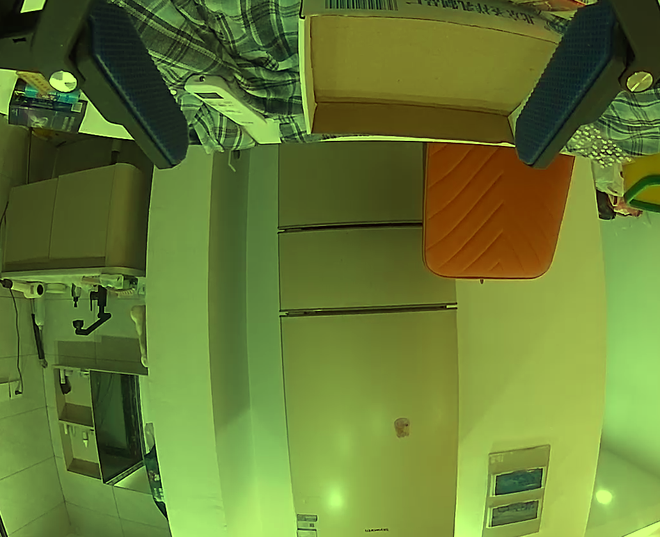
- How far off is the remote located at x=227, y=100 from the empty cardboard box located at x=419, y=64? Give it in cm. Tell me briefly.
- Just about 19 cm.
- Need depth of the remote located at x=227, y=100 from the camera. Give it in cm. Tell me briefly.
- The remote located at x=227, y=100 sits about 35 cm away.
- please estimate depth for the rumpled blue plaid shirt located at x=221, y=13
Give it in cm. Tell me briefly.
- I'd say 25 cm.
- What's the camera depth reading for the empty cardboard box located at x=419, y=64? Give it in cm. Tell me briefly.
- Looks like 33 cm.
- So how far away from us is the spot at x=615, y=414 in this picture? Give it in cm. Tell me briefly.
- 269 cm from the camera.
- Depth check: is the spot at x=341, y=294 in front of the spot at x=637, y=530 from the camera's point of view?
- yep
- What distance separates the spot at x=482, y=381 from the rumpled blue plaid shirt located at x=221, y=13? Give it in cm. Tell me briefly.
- 166 cm or so.
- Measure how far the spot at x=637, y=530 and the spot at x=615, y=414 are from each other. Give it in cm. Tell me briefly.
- Approximately 149 cm.
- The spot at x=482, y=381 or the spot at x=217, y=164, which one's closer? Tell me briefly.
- The spot at x=217, y=164 is closer.
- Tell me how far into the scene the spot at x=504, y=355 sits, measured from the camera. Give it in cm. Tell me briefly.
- I'd estimate 157 cm.
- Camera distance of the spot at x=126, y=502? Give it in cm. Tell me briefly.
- The depth is 160 cm.
